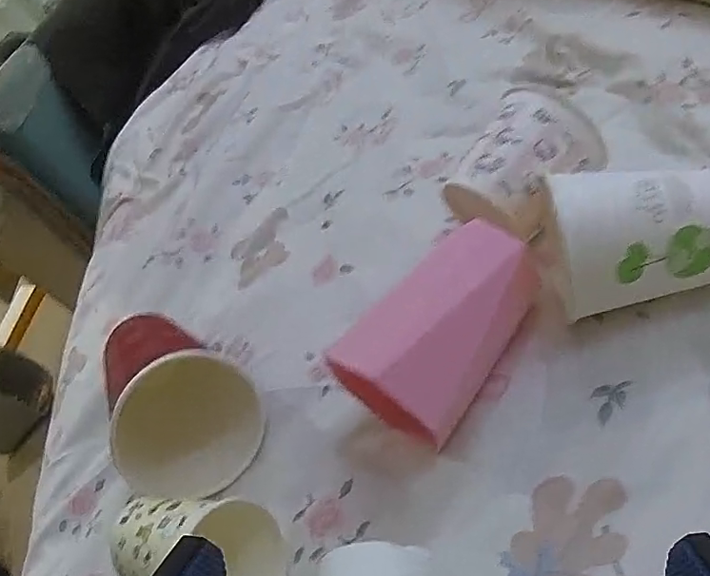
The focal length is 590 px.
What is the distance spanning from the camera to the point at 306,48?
607 millimetres

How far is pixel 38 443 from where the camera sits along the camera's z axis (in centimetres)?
141.0

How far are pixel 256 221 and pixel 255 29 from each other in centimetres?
42.7

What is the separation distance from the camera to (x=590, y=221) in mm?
220

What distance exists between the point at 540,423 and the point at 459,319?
0.059 m

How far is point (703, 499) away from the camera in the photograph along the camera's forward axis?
0.183 metres

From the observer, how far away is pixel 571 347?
0.846 feet

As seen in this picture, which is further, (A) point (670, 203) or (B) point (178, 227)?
(B) point (178, 227)

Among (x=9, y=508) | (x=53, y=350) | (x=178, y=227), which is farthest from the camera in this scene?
(x=53, y=350)

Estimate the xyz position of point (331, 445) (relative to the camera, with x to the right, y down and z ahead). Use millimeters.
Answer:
(-13, 81, 298)

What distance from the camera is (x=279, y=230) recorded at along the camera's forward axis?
43.3cm

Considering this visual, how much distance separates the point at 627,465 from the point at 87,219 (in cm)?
63.1

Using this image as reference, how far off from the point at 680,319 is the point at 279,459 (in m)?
0.218

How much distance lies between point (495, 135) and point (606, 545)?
0.203m

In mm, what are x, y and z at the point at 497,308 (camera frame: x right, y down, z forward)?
(62, 8, 251)

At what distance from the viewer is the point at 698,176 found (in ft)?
0.727

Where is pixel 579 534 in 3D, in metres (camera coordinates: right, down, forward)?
(0.087, 0.096, 0.203)

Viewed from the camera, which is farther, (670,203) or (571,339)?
(571,339)

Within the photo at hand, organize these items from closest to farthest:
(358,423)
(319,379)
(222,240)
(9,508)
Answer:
(358,423) → (319,379) → (222,240) → (9,508)

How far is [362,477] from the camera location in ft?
0.908

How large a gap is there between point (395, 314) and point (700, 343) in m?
0.137

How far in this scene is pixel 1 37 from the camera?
1.001 meters

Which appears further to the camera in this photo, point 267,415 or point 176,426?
point 267,415
